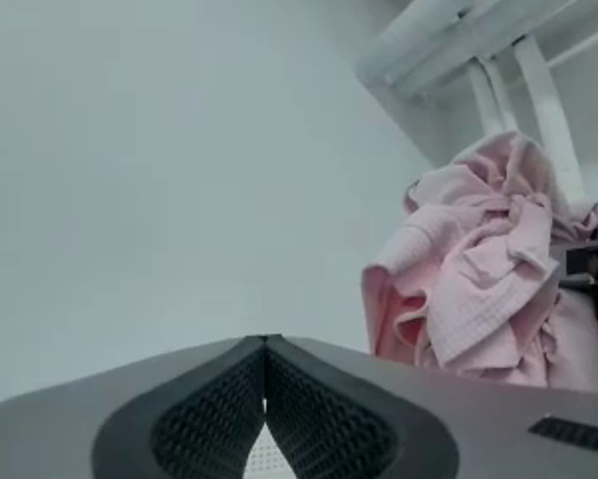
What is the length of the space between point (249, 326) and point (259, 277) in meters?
0.130

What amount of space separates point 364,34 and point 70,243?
4.617 ft

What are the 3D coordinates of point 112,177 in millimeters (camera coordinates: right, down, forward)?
(-464, -142, 648)

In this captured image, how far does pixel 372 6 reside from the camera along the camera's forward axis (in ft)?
4.107

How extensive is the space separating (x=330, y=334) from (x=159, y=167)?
663 mm

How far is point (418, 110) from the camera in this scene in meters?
1.243

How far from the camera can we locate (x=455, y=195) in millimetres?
267

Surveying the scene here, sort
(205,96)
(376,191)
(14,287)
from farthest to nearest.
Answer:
(376,191) → (205,96) → (14,287)

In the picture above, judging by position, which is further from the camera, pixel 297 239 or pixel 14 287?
pixel 297 239

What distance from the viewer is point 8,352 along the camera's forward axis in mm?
496

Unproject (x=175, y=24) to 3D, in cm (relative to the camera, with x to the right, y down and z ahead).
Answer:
(-39.5, -69.4, 76.6)

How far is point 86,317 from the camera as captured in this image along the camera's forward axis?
589 mm

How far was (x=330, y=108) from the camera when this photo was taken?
1.001m

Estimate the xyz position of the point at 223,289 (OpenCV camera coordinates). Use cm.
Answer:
(-18.8, 12.8, 74.4)

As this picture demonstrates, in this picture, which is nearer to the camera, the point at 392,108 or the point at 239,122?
the point at 239,122

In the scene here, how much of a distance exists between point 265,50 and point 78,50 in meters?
0.617

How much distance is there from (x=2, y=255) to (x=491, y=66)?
161.7 cm

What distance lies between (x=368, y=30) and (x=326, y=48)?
34.4 centimetres

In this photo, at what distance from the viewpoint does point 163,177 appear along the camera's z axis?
2.326 feet

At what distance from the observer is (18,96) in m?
0.542

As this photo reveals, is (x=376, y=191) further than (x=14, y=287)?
Yes

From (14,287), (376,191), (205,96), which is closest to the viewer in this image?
(14,287)

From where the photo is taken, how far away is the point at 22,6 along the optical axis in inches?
20.92
